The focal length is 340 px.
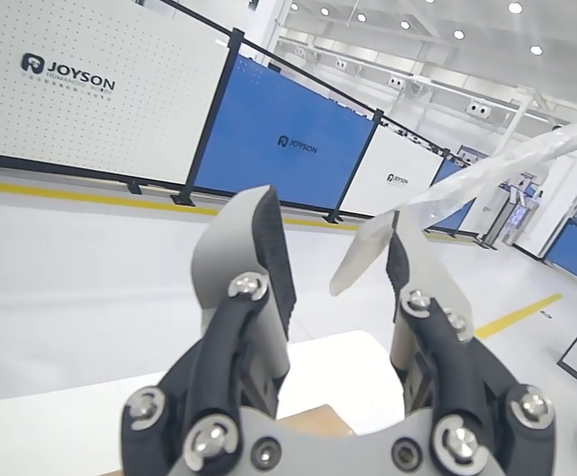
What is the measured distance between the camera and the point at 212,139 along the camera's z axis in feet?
7.423

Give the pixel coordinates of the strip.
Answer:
(371, 254)

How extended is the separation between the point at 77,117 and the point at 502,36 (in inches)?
315.33

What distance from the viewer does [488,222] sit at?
5322mm

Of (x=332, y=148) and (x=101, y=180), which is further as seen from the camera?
(x=332, y=148)

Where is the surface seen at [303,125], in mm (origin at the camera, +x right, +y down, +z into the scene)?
(115, -871, 2550)

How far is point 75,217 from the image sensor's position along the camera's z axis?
1786mm

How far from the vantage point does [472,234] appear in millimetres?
5314

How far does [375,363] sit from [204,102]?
1.937 meters

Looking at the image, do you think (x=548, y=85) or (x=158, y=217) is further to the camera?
(x=548, y=85)

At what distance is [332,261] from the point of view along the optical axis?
2535 millimetres

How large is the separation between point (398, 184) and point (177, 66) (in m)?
2.488

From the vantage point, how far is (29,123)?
5.713 feet

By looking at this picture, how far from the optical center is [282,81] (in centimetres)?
227.5

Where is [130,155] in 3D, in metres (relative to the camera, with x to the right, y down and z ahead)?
(-0.929, -0.485, 2.069)

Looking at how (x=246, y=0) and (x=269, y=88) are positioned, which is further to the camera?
(x=246, y=0)

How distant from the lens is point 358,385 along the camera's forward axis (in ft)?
1.918

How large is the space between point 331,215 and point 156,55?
77.34 inches
